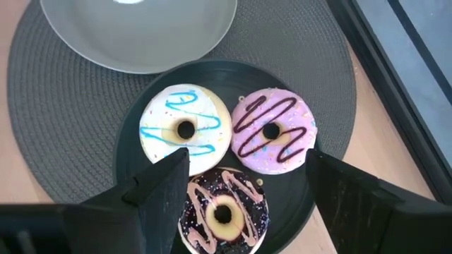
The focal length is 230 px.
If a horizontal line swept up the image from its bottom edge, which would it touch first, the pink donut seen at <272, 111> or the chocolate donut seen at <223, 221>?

The chocolate donut.

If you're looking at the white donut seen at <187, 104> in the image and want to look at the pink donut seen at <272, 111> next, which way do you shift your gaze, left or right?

Right.

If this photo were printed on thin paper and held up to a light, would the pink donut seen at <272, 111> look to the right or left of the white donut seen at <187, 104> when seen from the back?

Left.

